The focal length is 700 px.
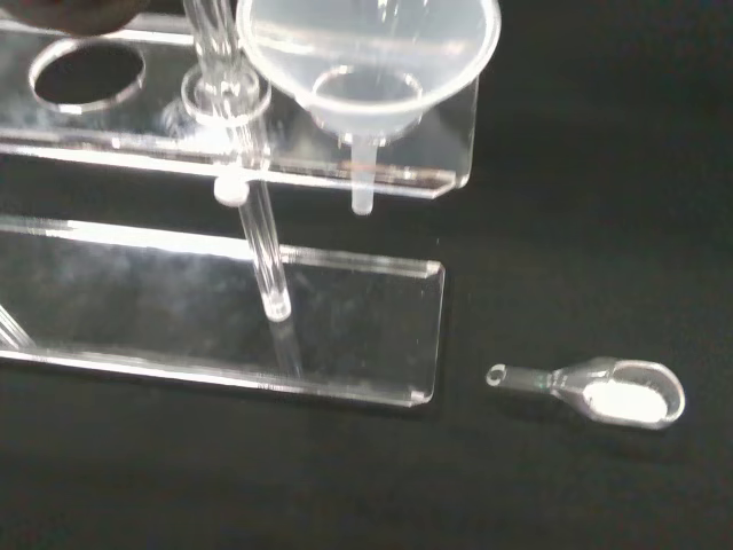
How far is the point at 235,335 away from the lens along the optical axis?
422 millimetres

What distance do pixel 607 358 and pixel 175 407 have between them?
25.2 centimetres

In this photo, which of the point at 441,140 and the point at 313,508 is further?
the point at 313,508

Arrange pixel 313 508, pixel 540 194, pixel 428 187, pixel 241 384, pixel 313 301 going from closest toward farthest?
pixel 428 187 < pixel 313 508 < pixel 241 384 < pixel 313 301 < pixel 540 194

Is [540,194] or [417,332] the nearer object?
[417,332]

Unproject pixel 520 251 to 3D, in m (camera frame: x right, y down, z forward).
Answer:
(0.098, -0.016, 0.456)

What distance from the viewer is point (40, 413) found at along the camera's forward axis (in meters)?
0.40

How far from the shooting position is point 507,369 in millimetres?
409

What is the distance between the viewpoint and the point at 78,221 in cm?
47.0

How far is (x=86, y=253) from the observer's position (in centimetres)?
45.5

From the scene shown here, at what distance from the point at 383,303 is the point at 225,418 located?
0.383 feet

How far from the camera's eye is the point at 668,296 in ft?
1.44

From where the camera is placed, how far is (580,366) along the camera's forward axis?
1.319 feet

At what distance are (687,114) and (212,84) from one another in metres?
0.39

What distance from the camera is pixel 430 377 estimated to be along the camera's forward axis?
40.6 cm

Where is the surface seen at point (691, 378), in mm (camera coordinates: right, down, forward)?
(185, 59, 408)

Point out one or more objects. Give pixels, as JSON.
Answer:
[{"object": "small clear scoop", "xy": [607, 393]}]

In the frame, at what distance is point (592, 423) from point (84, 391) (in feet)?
0.95
